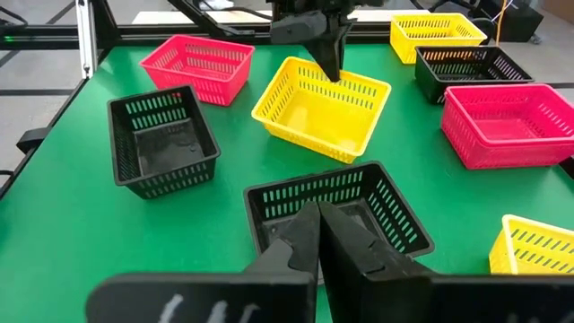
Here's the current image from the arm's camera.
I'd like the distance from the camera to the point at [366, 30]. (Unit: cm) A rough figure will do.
Roughly 62 centimetres from the viewpoint.
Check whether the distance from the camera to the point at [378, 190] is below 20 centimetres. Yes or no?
No.
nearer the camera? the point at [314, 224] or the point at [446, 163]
Closer: the point at [314, 224]
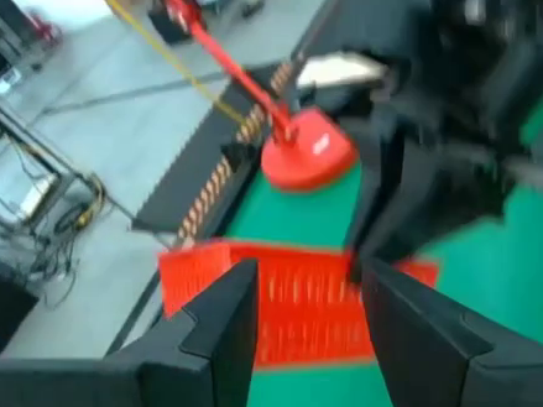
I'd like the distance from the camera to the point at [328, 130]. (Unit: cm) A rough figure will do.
Roughly 54 centimetres from the viewpoint.
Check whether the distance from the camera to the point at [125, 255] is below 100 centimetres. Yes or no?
No.
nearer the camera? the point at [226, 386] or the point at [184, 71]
Closer: the point at [226, 386]
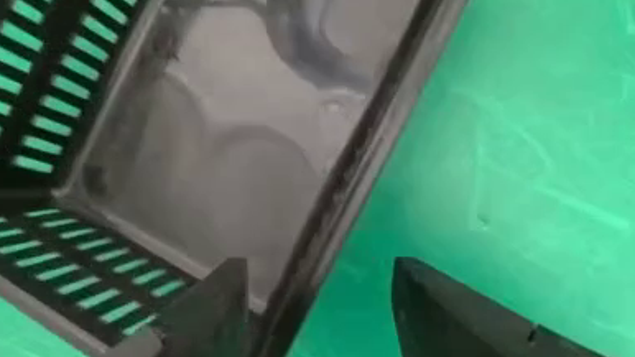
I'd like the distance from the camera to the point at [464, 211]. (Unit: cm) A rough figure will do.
Roughly 15 centimetres from the viewpoint.
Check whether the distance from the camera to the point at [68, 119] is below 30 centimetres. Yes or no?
Yes.
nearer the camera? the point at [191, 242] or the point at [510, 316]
Closer: the point at [510, 316]
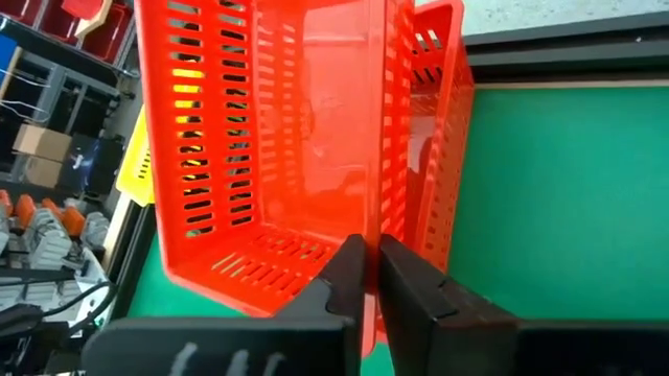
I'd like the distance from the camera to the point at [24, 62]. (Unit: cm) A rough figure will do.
Roughly 286 centimetres from the viewpoint.
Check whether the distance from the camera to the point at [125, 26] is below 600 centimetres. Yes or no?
Yes.
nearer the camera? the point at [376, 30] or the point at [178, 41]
Closer: the point at [376, 30]
